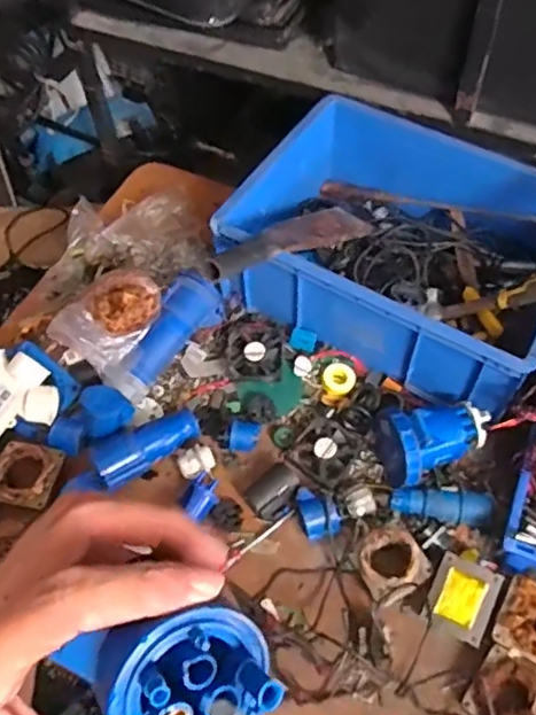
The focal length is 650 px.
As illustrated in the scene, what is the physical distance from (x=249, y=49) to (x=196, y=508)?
778 millimetres

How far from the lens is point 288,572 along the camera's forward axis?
0.841 m

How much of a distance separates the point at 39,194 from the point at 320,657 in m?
1.569

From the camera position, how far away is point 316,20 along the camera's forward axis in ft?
4.118

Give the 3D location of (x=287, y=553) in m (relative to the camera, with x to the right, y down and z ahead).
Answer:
(0.027, 0.260, 0.870)

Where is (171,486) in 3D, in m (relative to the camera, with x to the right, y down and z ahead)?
(-0.135, 0.182, 0.938)

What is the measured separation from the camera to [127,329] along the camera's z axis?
95.6 cm

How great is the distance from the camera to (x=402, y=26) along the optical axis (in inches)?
38.87

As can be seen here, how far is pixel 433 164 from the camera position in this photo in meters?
1.109

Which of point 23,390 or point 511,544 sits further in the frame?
point 23,390

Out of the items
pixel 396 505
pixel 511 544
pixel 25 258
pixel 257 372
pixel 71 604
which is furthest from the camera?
pixel 25 258

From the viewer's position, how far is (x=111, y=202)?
1.245 metres

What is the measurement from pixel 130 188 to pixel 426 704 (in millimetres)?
972

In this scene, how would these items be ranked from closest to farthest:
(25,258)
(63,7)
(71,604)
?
(71,604)
(63,7)
(25,258)

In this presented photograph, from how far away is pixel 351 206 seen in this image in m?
1.149

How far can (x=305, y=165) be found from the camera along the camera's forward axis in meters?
1.056

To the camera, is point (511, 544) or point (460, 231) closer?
point (511, 544)

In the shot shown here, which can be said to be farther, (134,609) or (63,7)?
(63,7)

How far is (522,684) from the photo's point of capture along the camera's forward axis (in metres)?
0.726

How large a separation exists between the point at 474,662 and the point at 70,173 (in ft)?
5.010

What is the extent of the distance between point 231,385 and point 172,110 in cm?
133.5

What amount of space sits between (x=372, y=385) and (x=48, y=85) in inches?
48.29

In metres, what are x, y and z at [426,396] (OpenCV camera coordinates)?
(0.237, 0.058, 0.962)
